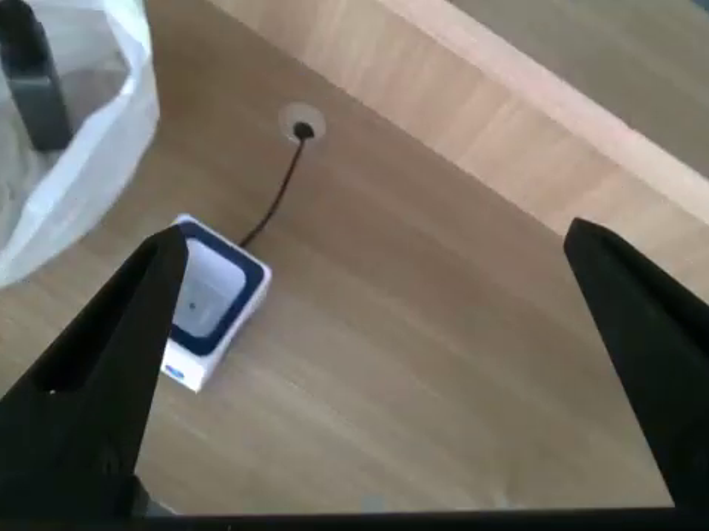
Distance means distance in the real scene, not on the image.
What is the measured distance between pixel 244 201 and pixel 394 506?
1.073 ft

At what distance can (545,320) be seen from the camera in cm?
57.0

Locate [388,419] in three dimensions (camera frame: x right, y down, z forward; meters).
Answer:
(0.033, 0.150, 0.471)

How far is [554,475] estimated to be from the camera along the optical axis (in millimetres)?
510

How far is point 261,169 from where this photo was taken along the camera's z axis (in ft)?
1.67

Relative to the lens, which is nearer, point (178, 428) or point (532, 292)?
point (178, 428)

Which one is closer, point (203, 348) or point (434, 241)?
point (203, 348)

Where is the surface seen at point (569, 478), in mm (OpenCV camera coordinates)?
(226, 225, 514)

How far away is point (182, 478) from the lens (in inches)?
15.44

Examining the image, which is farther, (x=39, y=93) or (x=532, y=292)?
(x=532, y=292)

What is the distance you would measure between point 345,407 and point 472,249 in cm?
23.8

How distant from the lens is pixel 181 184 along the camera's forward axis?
1.556ft

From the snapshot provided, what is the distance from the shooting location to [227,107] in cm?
52.1

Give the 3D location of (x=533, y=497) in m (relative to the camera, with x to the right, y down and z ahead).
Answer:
(0.181, 0.236, 0.494)

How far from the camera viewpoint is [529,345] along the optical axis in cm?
55.1

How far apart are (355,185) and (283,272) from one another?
0.446 feet

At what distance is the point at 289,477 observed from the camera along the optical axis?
0.42 metres

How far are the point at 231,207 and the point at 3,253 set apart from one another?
7.88 inches

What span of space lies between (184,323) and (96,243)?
11.5 cm

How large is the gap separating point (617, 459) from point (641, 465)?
3.2 cm

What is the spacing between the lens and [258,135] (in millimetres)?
522
